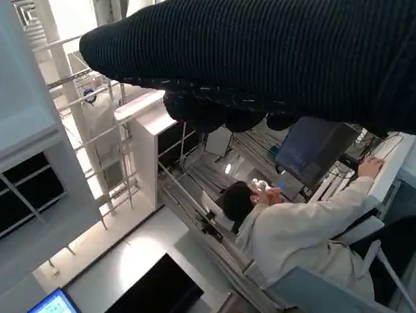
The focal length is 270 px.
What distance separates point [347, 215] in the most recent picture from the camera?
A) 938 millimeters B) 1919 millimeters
A)
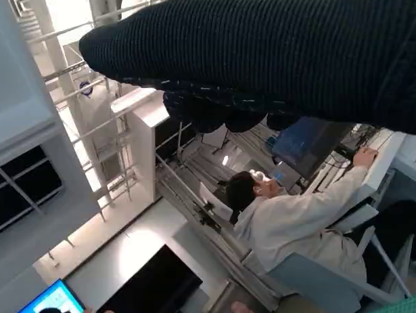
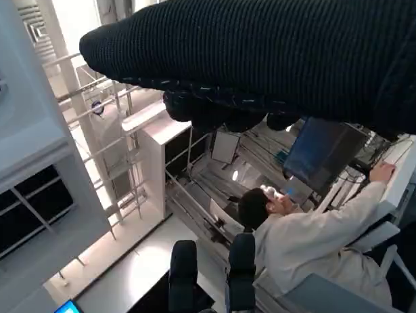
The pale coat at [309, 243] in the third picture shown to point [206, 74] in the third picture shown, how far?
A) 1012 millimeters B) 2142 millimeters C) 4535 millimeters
A)
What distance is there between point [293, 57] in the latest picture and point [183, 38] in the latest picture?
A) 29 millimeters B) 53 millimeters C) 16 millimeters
A)
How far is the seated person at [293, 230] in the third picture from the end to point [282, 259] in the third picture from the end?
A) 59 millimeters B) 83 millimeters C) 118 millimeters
C)
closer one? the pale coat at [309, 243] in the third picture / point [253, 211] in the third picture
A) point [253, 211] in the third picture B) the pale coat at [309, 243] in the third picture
B)
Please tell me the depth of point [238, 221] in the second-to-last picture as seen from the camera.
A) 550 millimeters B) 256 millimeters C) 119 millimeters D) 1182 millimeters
D)
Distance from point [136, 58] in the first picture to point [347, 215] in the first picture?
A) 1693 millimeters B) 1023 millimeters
B)
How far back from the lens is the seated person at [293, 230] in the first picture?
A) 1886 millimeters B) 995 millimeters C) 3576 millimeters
B)
